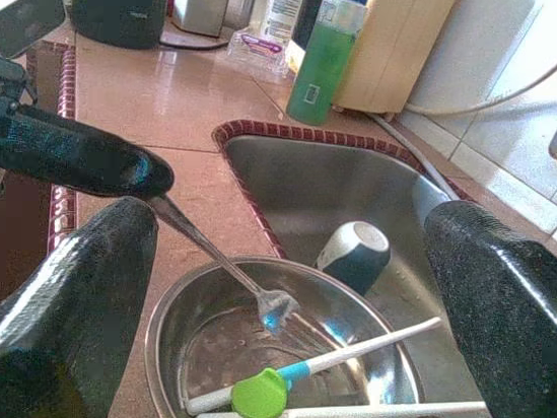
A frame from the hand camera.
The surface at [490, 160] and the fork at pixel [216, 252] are fifty-one centimetres apart.
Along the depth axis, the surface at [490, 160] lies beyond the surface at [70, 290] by fifty-four centimetres.
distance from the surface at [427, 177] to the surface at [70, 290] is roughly fifty-nine centimetres
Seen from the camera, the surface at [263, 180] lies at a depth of fifty-seven centimetres.
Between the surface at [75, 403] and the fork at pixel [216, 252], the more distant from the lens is the fork at pixel [216, 252].
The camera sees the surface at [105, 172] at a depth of seventeen centimetres.
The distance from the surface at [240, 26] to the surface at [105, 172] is ninety-one centimetres.
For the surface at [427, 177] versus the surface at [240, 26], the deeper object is the surface at [240, 26].
